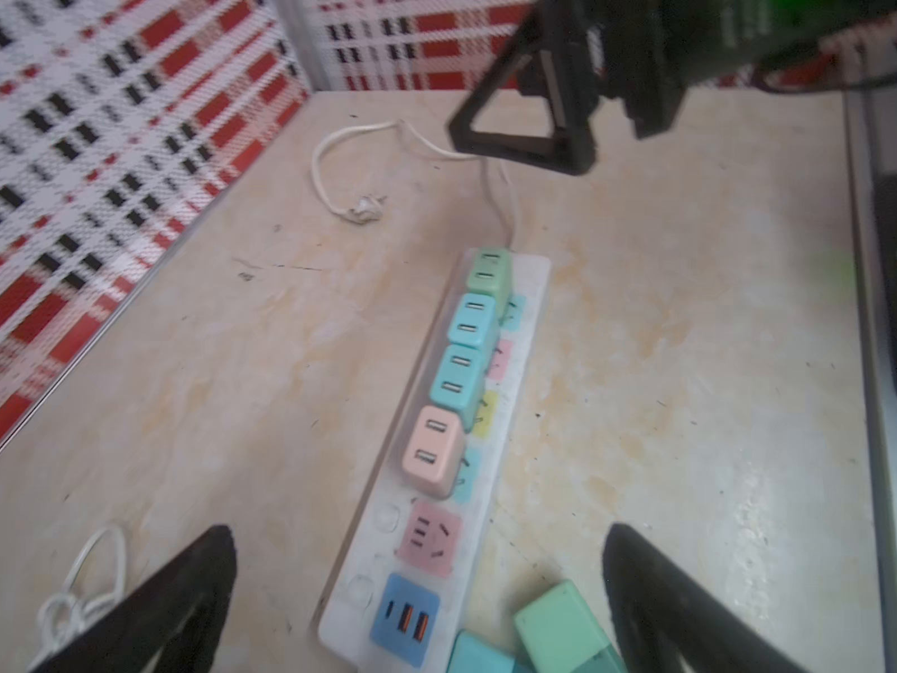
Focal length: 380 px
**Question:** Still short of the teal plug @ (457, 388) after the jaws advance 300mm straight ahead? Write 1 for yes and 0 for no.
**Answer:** 0

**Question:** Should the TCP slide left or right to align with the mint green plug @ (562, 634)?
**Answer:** Right

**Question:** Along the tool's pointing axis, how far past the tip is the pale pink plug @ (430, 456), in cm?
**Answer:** 10.4cm

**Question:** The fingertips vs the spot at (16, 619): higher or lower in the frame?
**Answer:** Higher

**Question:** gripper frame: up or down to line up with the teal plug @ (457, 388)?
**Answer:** Down

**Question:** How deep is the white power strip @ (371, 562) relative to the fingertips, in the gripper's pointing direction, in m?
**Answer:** 0.089m

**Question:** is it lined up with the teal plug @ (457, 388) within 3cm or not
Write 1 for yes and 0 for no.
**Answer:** 0

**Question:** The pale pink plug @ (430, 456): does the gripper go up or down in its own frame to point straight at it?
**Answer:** Down

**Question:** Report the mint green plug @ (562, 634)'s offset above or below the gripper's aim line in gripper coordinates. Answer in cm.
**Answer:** 13.7cm down

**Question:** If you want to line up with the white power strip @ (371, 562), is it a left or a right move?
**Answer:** Left

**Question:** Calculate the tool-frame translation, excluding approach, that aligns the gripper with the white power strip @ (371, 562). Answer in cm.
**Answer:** 2.8cm left / 14.1cm down

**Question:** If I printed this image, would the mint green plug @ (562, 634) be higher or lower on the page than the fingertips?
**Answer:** Lower

